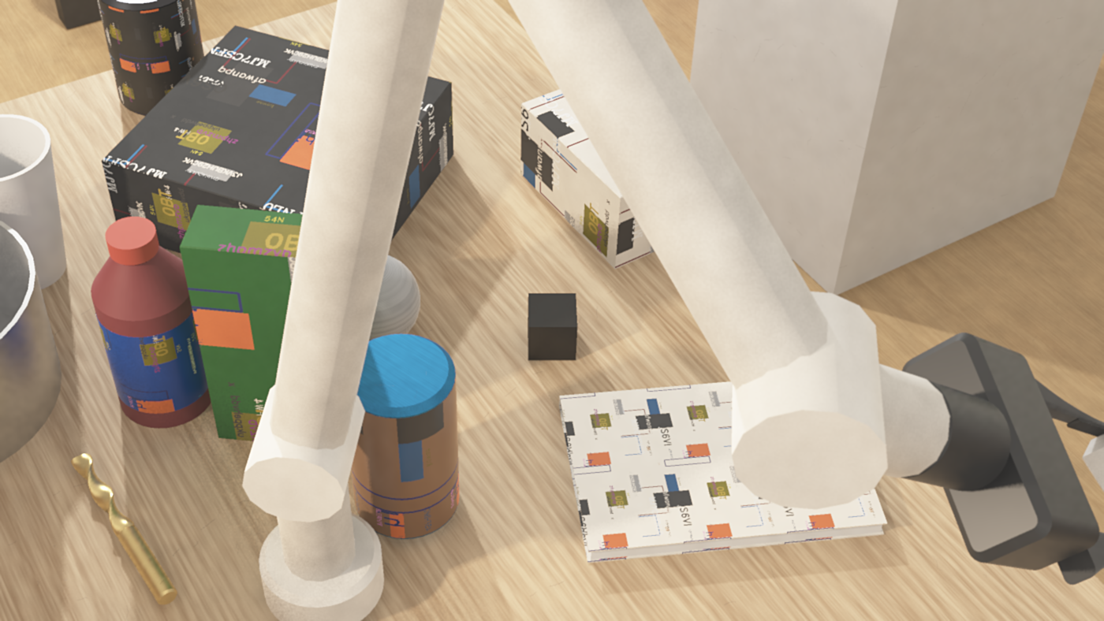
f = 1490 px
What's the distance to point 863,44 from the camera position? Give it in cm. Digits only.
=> 211
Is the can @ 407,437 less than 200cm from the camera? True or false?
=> True
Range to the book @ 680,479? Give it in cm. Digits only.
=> 95
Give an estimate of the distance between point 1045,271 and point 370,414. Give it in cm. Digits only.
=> 188
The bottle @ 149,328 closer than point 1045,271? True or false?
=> True
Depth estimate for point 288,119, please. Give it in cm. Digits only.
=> 111
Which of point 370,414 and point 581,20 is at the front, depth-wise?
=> point 581,20
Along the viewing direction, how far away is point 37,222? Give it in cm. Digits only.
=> 103
